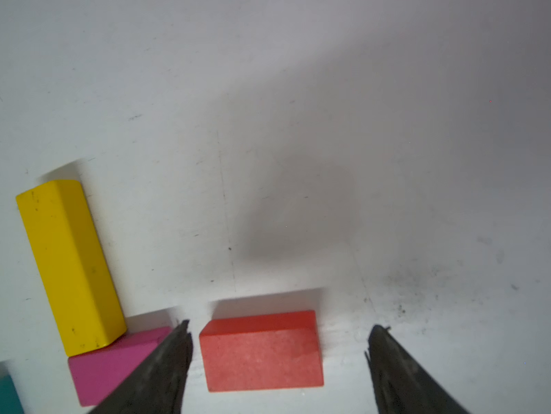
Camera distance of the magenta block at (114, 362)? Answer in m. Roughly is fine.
0.13
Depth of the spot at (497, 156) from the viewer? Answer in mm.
113
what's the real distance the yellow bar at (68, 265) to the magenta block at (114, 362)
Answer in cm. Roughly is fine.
6
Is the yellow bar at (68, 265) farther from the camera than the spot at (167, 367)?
yes
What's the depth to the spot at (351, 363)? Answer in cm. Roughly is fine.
13
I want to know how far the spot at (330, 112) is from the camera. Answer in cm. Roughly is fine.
12
